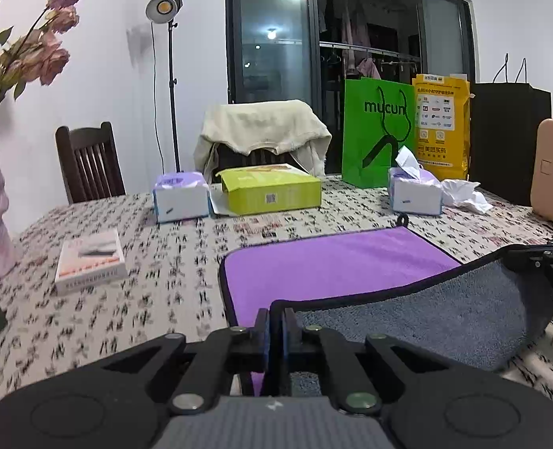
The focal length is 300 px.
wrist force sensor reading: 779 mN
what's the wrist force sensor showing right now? 779 mN
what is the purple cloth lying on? the patterned table
quick check: the white box at (91, 262) or the yellow-green box at (274, 190) closer to cam? Tell me briefly. Looks like the white box.
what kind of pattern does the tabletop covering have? small dark marks on a light background
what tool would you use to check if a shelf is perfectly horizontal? a spirit level
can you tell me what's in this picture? a robot gripper is holding a dark grey cloth over a patterned table with a purple cloth, several small boxes, and green and yellow bags on it, with a chair behind.
